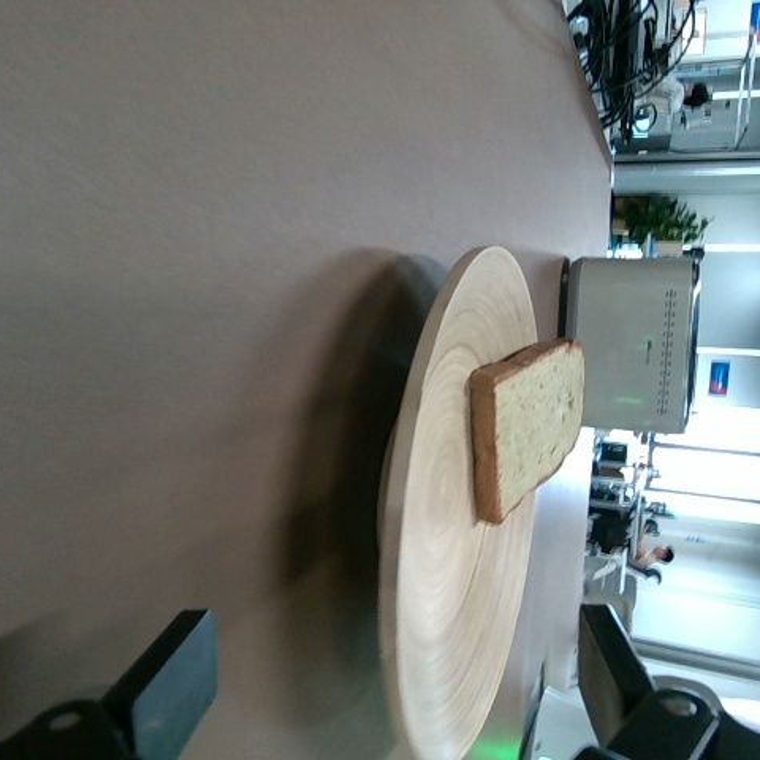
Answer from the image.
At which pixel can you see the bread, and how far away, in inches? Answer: column 529, row 425, 17 in
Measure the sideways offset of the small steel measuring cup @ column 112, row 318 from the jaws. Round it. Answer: I can't spot any small steel measuring cup.
